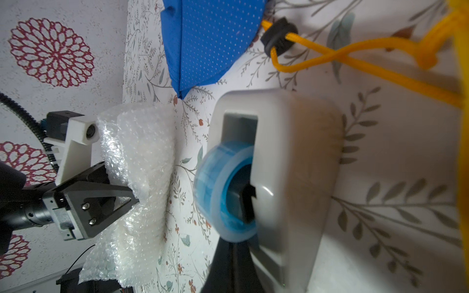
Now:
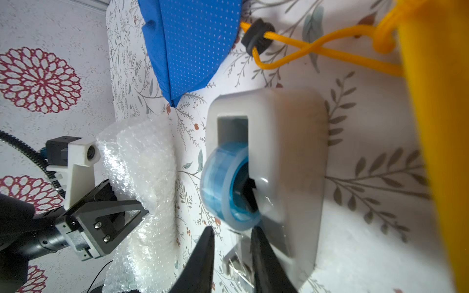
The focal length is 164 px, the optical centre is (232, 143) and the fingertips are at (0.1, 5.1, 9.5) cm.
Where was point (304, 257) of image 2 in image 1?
[296, 280]
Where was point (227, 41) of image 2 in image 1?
[245, 38]
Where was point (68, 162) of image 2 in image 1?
[66, 137]
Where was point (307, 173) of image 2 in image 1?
[312, 190]
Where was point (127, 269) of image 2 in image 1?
[108, 256]
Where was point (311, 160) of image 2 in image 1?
[319, 176]
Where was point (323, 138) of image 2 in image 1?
[335, 154]
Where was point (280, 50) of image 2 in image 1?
[300, 54]
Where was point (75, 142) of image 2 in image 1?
[77, 118]
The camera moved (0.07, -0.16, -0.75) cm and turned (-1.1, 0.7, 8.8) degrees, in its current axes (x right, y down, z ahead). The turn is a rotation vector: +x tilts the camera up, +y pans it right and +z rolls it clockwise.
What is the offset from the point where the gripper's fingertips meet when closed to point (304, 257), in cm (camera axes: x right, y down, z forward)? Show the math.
Match in image 1: (296, 280)
Lens distortion: small
Corrected for the turn = (296, 280) rotated by (1.1, -0.7, -8.8) degrees = (312, 263)
Disparity in x = 312 - 304 = 8 px, too small to triangulate
Estimated depth ≈ 9.7 cm
Right of the camera ≈ 4.3 cm
Down from the camera ≈ 6.3 cm
From the fingertips = (right, down, depth) - fingertips = (4.3, 6.3, 9.7) - (0.1, 5.1, 9.5) = (4.2, 1.2, 0.2) cm
Would closing now pinch that exact spot? maybe
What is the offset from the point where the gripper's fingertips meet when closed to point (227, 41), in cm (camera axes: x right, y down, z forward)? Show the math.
Match in image 1: (245, 38)
Lens distortion: small
Corrected for the turn = (245, 38) rotated by (1.1, -0.7, -8.8) degrees = (226, 33)
Disparity in y = 33 - 41 = -8 px, too small to triangulate
Estimated depth ≈ 13.5 cm
Right of the camera ≈ -0.4 cm
Down from the camera ≈ -7.9 cm
From the fingertips = (right, down, depth) - fingertips = (-0.4, -7.9, 13.5) - (0.1, 5.1, 9.5) = (-0.5, -13.0, 4.0) cm
Would closing now pinch that exact spot? no
